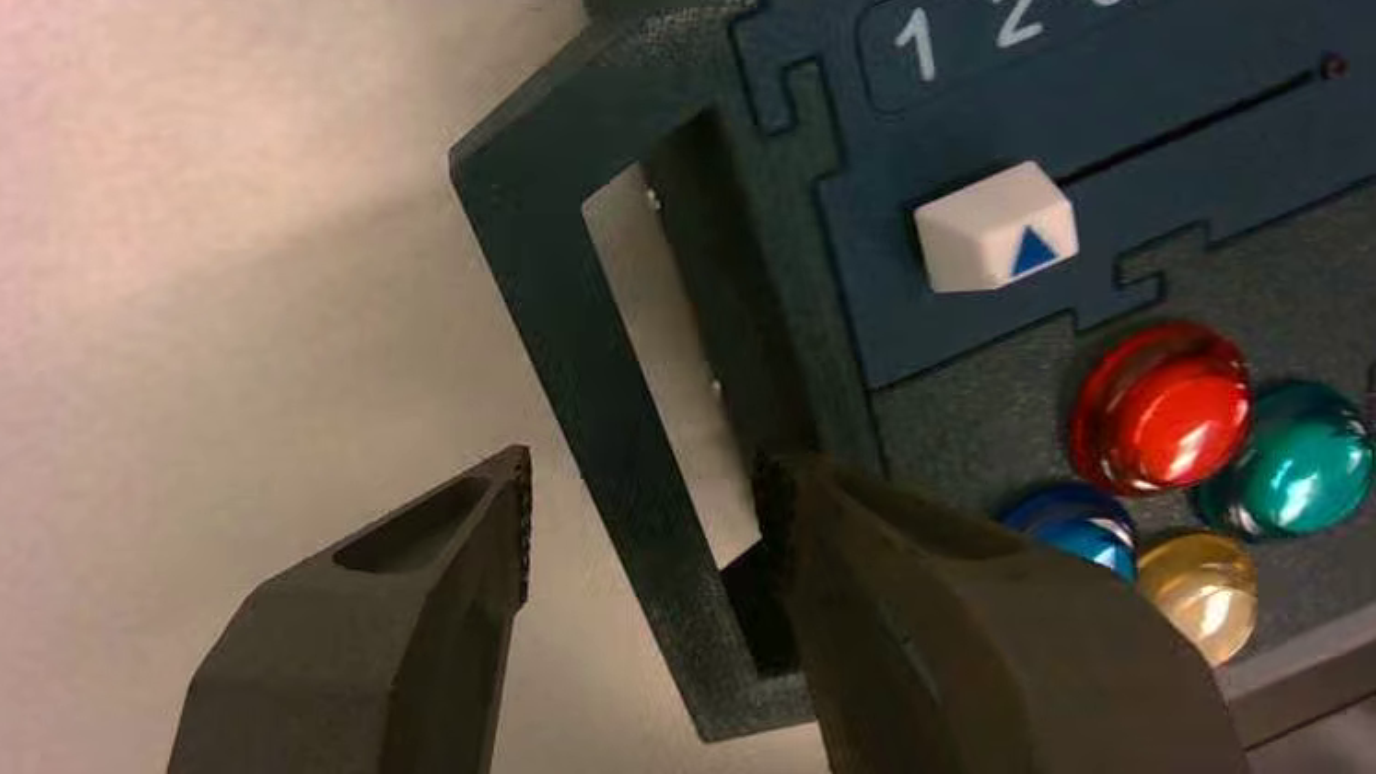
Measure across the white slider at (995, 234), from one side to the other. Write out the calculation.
Real span ~ 1.6 cm
Edges: (974, 183), (1016, 281)
Span in the image = sqrt((1016 - 974)**2 + (281 - 183)**2) = 107 px
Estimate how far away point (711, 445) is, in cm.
23.4
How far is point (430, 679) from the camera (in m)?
0.08
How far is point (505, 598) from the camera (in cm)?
11.9
